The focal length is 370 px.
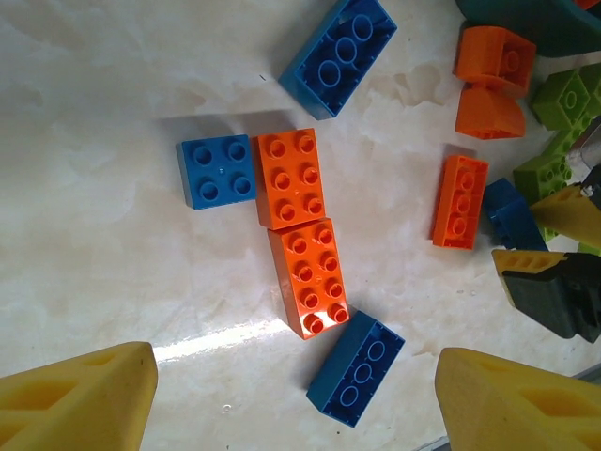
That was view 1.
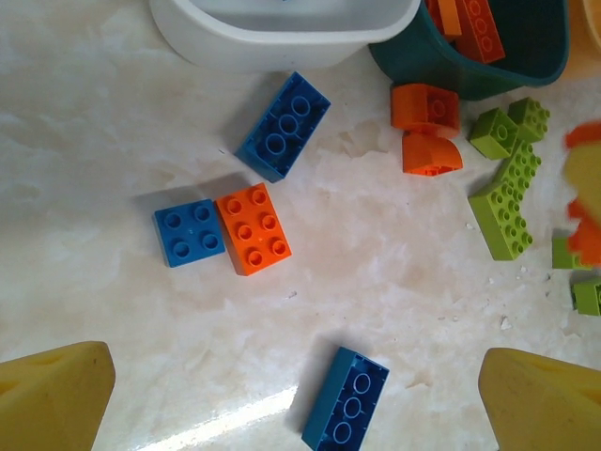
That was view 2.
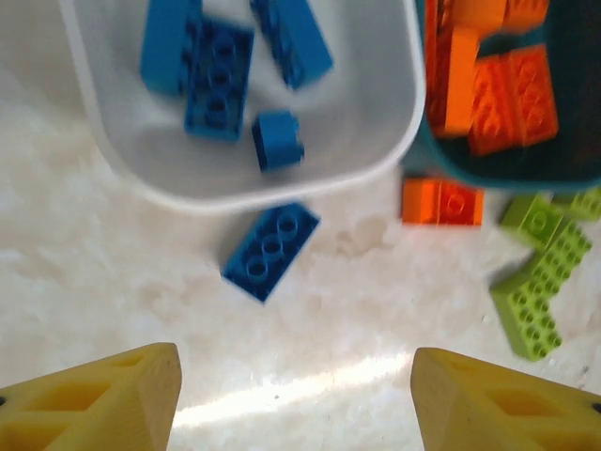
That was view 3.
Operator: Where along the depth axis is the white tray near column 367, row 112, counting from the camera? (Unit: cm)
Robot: 23.3 cm
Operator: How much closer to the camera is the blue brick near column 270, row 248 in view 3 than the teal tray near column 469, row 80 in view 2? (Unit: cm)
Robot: 4.2 cm
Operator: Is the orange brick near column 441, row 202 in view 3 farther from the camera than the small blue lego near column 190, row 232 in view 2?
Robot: yes
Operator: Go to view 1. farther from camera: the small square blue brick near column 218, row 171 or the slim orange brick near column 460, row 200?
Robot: the slim orange brick
